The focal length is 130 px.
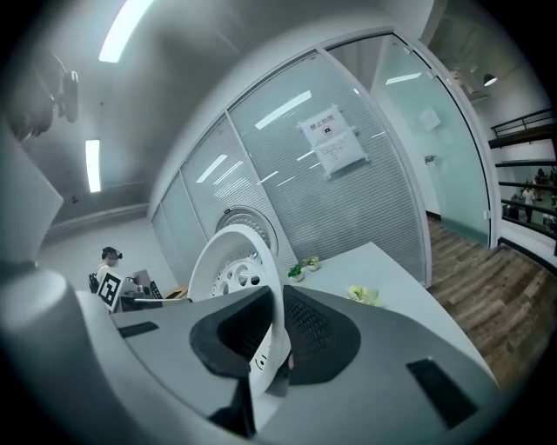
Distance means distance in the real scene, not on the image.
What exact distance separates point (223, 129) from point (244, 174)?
2.023 feet

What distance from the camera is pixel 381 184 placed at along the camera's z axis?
30.87 inches

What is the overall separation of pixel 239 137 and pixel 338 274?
1.382 metres

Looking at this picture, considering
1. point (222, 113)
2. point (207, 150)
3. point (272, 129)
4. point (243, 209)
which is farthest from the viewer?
point (207, 150)

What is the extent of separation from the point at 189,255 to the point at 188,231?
502mm

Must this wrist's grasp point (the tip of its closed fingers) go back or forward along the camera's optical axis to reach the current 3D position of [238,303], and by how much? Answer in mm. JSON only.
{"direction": "back", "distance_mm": 31}

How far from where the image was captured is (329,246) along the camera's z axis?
1.040 meters

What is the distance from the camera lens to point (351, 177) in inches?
33.98

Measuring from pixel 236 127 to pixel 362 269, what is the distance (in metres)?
1.543

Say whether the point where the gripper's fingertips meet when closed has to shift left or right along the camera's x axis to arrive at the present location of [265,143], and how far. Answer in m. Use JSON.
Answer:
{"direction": "left", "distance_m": 0.095}

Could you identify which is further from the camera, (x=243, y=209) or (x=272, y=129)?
(x=272, y=129)

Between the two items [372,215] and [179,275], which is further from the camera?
[179,275]

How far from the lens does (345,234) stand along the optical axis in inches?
38.18

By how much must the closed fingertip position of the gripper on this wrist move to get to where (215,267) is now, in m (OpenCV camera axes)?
(-0.096, 0.024, 0.096)

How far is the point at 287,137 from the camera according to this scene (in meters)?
0.973

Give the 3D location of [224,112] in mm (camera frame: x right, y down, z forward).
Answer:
(-573, -1193, 1135)

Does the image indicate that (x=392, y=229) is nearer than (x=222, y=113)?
Yes

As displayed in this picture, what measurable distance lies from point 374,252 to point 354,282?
232 millimetres

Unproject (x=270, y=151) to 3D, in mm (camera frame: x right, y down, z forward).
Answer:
(-55, -606, 1059)

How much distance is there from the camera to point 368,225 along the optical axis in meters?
0.883

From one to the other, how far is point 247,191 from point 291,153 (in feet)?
1.782

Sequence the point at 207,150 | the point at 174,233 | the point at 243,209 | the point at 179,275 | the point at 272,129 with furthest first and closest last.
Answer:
the point at 179,275 → the point at 174,233 → the point at 207,150 → the point at 272,129 → the point at 243,209

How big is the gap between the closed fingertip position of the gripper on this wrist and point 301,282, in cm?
66.1

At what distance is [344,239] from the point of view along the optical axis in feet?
3.218

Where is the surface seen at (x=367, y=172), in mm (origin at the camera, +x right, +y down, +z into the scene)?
(657, -354, 806)

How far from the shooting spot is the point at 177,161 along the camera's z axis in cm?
161.9

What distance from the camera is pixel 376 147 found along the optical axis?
2.406ft
